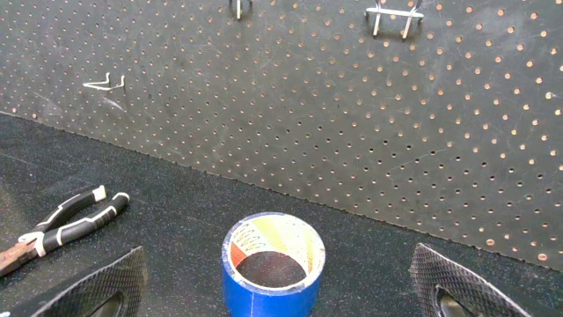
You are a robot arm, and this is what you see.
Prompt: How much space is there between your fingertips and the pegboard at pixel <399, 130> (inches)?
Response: 10.6 inches

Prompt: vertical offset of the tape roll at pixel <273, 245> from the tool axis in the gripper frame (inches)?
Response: down 5.8 inches

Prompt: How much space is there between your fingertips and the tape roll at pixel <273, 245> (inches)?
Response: 8.3 inches

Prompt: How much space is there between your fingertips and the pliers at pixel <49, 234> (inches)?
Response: 11.6 inches

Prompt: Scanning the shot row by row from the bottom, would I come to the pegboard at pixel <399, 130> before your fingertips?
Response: no

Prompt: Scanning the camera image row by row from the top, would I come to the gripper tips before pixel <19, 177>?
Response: no

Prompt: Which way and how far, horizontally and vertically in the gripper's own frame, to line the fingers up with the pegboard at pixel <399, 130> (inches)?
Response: right 5.1 inches / down 2.0 inches

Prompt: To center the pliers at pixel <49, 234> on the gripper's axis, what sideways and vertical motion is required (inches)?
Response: left 9.0 inches / down 4.8 inches

